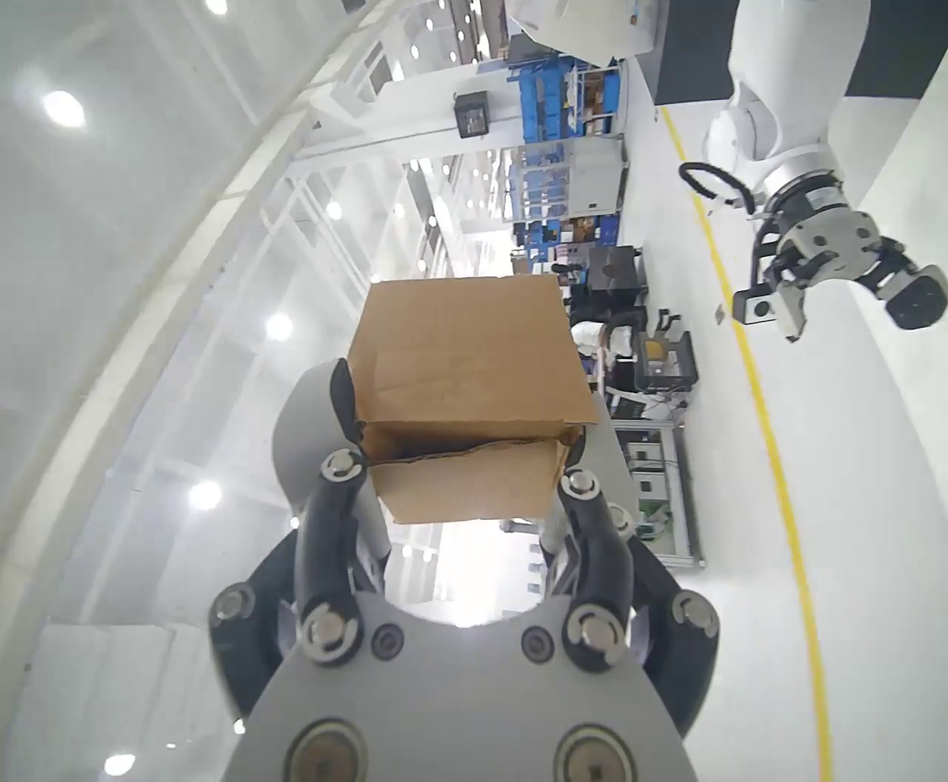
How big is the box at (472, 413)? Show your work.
Real size ~ 9.5 cm
Edge pixels: (466, 278), (478, 518)
Apparent size = sqrt((478 - 466)**2 + (518 - 278)**2) = 240 px
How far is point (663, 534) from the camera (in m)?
2.820
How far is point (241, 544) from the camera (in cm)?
521.9
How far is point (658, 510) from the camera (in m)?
2.929
